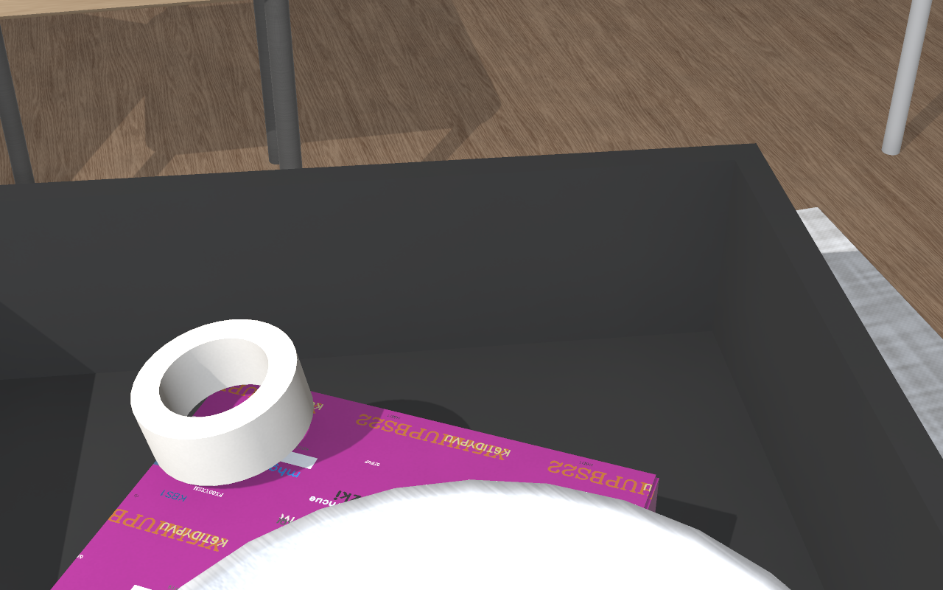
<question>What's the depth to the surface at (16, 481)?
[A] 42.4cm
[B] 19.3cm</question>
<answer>[A] 42.4cm</answer>
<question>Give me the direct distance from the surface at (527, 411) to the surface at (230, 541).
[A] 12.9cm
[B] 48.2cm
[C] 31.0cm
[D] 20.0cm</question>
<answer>[A] 12.9cm</answer>
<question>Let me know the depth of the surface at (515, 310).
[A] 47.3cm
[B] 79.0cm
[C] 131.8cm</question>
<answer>[A] 47.3cm</answer>
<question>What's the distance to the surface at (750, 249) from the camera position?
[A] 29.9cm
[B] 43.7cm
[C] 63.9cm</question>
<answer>[B] 43.7cm</answer>
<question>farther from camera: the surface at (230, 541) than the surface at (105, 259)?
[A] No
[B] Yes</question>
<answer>[A] No</answer>
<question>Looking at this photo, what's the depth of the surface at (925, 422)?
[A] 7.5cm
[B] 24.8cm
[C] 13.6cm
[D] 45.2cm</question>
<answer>[D] 45.2cm</answer>
